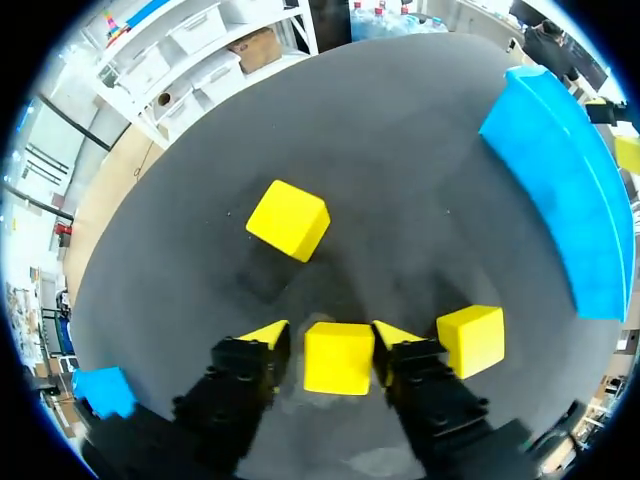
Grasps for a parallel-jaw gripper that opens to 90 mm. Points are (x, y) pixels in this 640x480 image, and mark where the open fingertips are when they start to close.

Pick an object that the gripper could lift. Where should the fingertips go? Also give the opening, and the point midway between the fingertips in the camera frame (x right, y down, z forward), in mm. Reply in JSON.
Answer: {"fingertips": [[272, 279], [321, 182]], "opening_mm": 64, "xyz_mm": [-19, -9, 120]}

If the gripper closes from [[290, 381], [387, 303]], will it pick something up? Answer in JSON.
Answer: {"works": true}

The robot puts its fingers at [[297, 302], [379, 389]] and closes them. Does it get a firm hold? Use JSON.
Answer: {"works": true}

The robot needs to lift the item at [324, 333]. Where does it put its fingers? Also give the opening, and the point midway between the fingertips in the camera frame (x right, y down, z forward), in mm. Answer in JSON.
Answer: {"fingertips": [[293, 347], [387, 350]], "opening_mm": 52, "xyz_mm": [6, 58, 104]}

